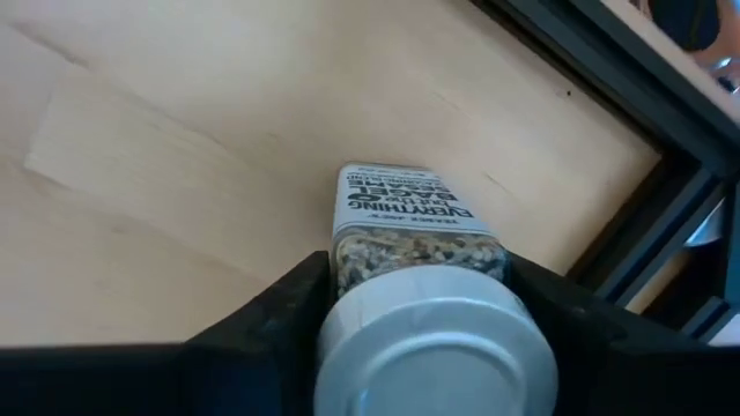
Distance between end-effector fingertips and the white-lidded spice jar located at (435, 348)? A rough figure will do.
I estimate 2 in.
